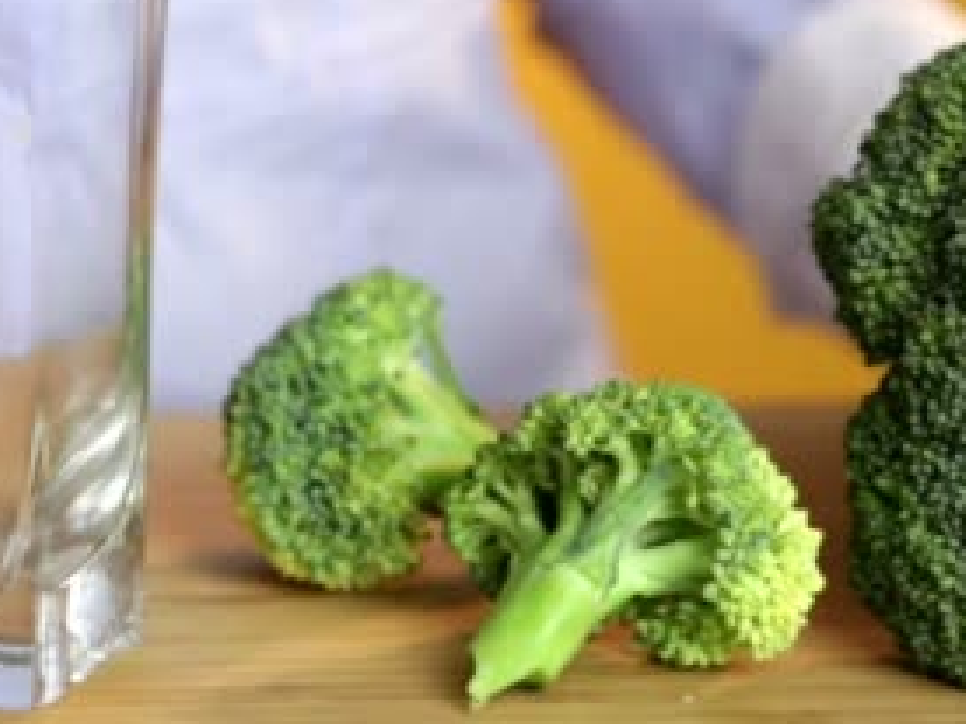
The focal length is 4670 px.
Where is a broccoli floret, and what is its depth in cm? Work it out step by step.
Location: (631, 533)
Edge pixels: (453, 540), (817, 529)
Span in the image = √((817 - 453)² + (540 - 529)²) = 364 px
True span ≈ 5.8 cm
Distance from the camera = focal length · true span / span in the image = 4670 · 5.8 / 364 = 74.4 cm
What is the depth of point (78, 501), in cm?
73.3
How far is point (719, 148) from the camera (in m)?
1.09
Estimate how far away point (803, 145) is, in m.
1.04
